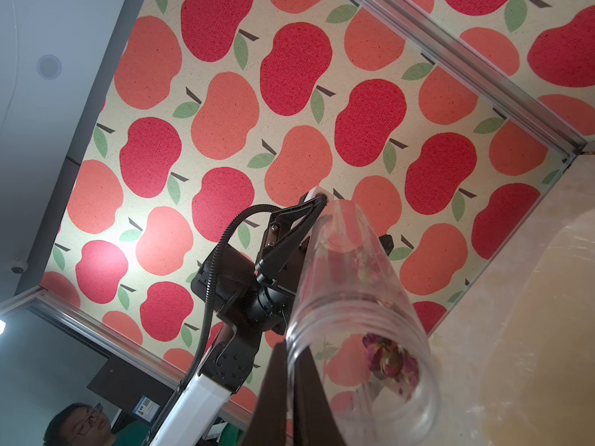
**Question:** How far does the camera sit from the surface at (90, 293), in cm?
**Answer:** That's 70.4 cm.

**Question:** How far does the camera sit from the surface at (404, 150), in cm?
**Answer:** That's 58.2 cm.

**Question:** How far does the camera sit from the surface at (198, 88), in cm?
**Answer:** That's 55.6 cm.

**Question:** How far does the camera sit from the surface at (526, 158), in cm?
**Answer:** That's 58.3 cm.

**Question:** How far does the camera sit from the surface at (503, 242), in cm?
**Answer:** That's 62.6 cm.

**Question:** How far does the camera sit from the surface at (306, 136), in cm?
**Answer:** That's 57.8 cm.

